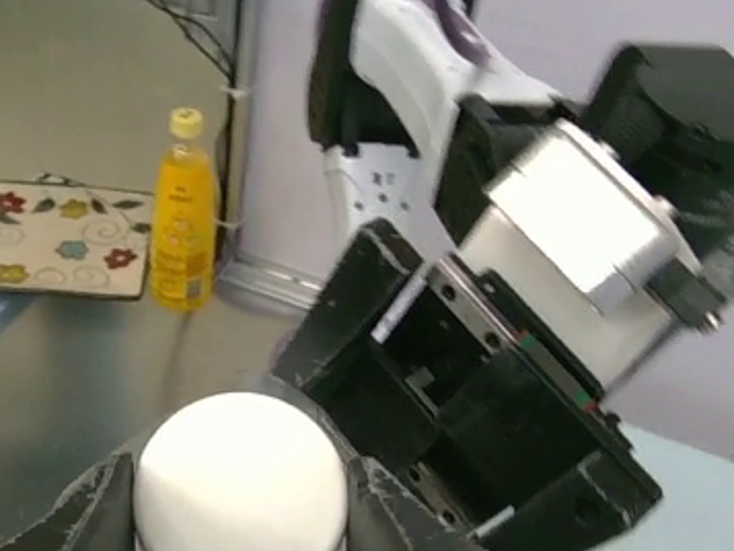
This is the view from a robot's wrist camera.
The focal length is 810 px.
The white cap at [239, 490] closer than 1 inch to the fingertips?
Yes.
